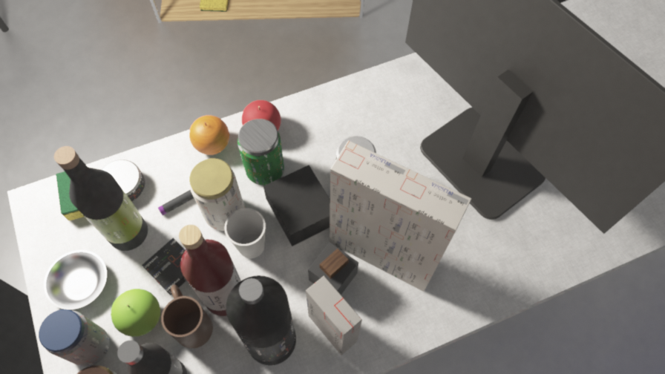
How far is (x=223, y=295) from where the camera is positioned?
94.5 centimetres

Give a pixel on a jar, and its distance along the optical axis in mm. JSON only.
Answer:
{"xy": [73, 338], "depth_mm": 901}

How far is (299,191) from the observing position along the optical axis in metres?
1.095

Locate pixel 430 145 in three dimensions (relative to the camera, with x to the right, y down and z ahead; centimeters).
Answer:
(20.0, -8.4, 119.6)

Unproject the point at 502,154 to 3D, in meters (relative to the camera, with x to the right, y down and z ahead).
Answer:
(0.347, -0.066, 1.188)

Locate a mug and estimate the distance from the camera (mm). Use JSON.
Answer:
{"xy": [186, 320], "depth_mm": 1040}

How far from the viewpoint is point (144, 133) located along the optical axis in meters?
2.142

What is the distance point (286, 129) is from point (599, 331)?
1.260 metres

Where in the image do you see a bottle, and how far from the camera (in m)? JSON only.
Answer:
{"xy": [208, 268], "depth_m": 0.860}

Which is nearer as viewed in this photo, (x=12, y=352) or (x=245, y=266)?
(x=245, y=266)

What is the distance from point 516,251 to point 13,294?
1.239 meters

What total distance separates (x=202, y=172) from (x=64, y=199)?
0.307 m

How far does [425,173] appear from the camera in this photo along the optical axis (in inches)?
46.43

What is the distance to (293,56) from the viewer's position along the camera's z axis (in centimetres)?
230.7

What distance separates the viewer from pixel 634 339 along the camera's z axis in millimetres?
1827

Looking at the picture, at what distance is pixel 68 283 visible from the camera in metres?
1.067

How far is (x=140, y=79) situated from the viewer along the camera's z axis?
2.249 meters

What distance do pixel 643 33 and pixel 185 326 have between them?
1.190 m

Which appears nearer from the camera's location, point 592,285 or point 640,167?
point 640,167

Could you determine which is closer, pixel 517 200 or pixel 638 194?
pixel 638 194
